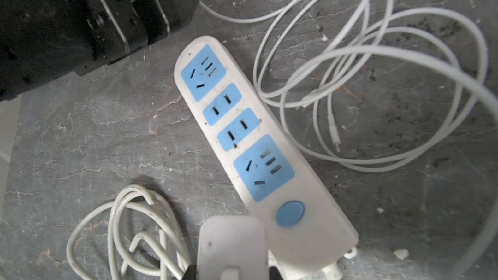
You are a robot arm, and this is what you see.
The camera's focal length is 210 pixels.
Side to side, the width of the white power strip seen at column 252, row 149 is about 5.0 cm.
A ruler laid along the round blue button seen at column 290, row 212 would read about 2.0 cm.
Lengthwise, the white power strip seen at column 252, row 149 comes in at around 18.8 cm.
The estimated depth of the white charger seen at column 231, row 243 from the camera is 8.7 cm.
